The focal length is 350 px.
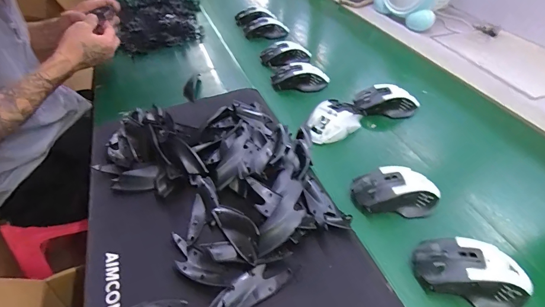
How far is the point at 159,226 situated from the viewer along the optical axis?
1.437 feet

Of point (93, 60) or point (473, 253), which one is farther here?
point (93, 60)

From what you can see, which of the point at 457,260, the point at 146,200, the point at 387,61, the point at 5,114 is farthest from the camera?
the point at 387,61

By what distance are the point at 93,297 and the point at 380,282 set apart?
0.31 metres

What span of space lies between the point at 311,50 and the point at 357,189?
1046 millimetres

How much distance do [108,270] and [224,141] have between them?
0.22m

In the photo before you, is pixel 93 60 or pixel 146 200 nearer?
pixel 146 200

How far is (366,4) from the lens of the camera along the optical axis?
3.490 feet

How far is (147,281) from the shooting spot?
1.251 feet

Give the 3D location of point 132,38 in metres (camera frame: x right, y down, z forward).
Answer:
(-0.343, -0.283, 0.850)

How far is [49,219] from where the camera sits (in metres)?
0.77

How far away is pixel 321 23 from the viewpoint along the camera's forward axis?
1303 millimetres

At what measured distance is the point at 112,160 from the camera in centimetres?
53.1

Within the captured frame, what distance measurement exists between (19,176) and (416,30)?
0.99 metres

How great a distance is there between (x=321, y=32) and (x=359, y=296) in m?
1.16

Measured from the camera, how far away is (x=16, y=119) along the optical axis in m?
0.57

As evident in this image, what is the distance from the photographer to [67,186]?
744mm

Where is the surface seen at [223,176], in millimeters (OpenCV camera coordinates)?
(-66, 31, 460)

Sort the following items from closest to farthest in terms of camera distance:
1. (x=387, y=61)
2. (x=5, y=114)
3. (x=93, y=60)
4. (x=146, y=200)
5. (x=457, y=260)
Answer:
(x=457, y=260)
(x=146, y=200)
(x=5, y=114)
(x=93, y=60)
(x=387, y=61)

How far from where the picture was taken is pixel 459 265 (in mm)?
355

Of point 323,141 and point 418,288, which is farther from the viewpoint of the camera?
point 323,141

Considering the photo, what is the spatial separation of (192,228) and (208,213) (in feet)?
0.10

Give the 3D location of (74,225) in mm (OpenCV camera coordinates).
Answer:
(-482, 176, 842)
